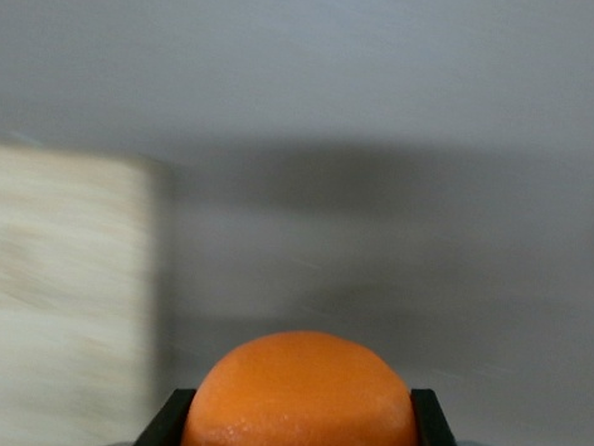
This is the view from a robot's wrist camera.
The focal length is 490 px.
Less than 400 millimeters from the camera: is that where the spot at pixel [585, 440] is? yes
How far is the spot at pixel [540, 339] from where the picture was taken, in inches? 9.3
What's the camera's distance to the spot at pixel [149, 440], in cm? 12.7
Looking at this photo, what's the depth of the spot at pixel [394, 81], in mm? 208
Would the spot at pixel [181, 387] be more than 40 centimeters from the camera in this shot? no
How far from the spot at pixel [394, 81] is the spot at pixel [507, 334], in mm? 136
